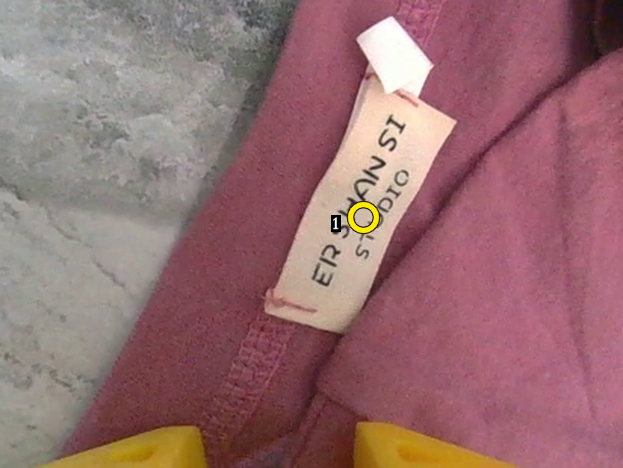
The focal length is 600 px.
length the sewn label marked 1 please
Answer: ~4.0 centimetres
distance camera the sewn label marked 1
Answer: ~9.4 centimetres
